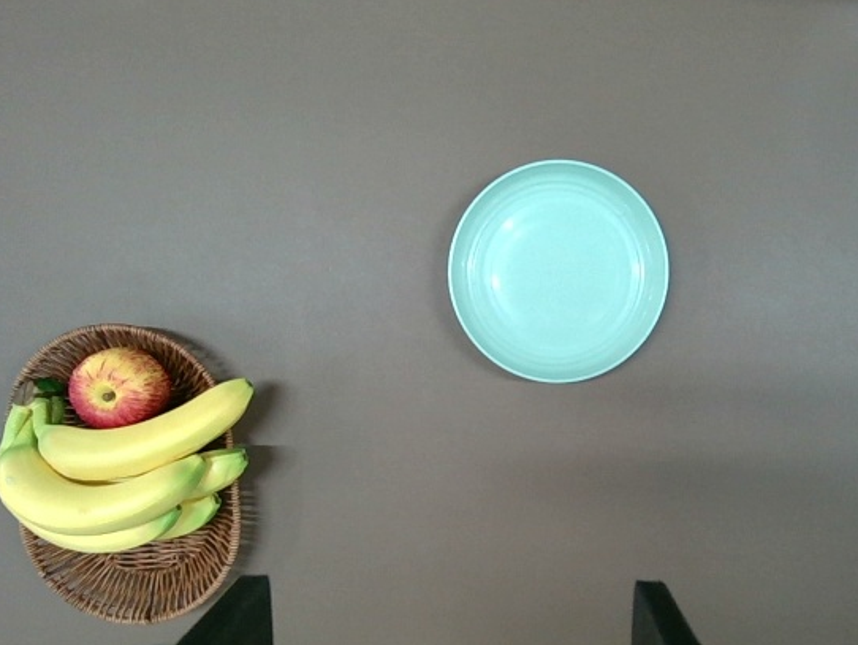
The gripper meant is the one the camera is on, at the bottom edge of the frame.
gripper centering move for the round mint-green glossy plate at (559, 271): right: 0.072 m; up: 0.129 m
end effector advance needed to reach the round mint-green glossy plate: 0.420 m
